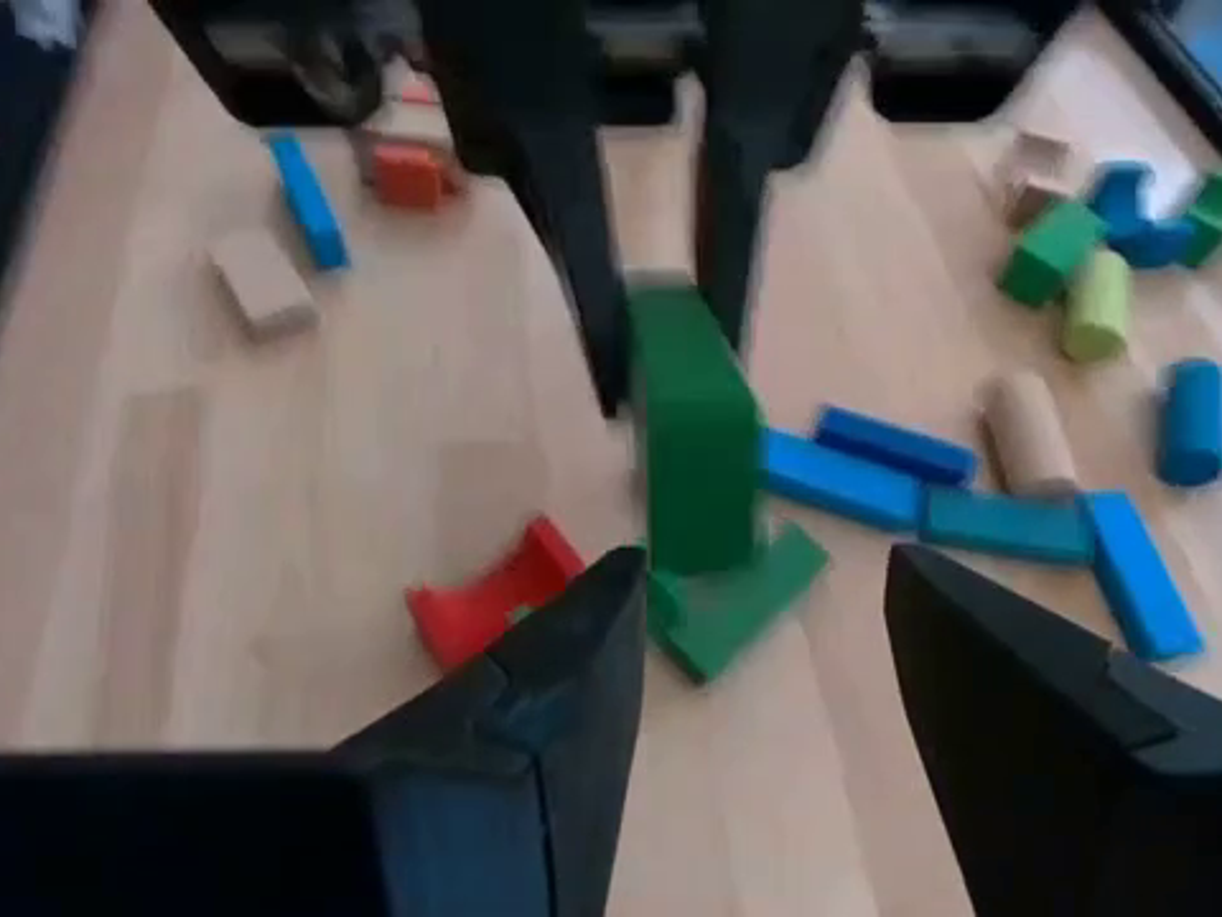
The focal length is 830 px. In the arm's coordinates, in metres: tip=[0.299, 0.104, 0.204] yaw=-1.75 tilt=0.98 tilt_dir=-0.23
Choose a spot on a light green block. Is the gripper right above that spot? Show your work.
Light green block: pixel (1098, 304)
Where the gripper would land: (668, 863)
Offset right in the picture ≈ 0.217 m
Offset up in the picture ≈ 0.260 m
Picture right, in the arm's axes = (cos(yaw), sin(yaw)) = (cos(-1.75), sin(-1.75)) = (-0.178, -0.984)
Picture up, in the arm's axes = (-sin(yaw), cos(yaw)) = (0.984, -0.178)
Move = offset right · picture right + offset up · picture up = 0.217 · (-0.178, -0.984) + 0.260 · (0.984, -0.178) = (0.217, -0.260) m
Goal = tip + move = (0.299, 0.104) + (0.217, -0.260) = (0.516, -0.156) m
Distance to move = √(0.217² + (-0.260)²) = 0.339 m
Lined up (within 0.02 m)? 0.339 ≥ 0.02, so no
